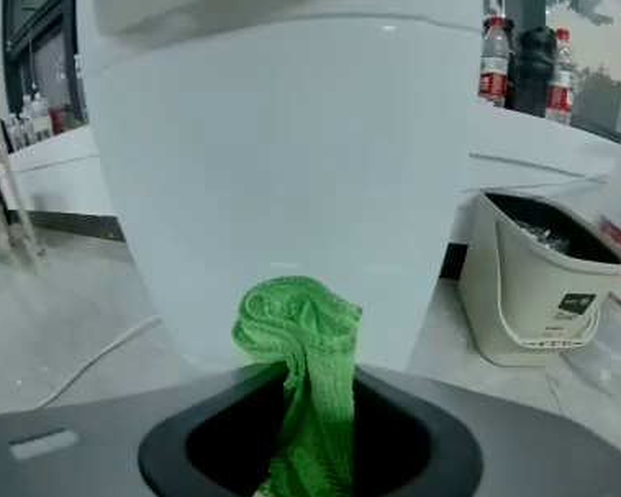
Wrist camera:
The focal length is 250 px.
<question>Give me the range from the camera to the green cloth near (x=303, y=320). (Unit: centimeters) Leave out the unit.</question>
<answer>10.4</answer>
<question>Give me the range from the camera to pixel (x=387, y=304). (Unit: centimeters) Leave out the unit.</question>
<answer>19.8</answer>
<question>Give me the range from the camera to pixel (x=405, y=256). (Unit: centimeters) Leave out the unit.</question>
<answer>17.1</answer>
<question>Give me the range from the camera to pixel (x=412, y=259). (Unit: centimeters) Leave out the unit.</question>
<answer>17.2</answer>
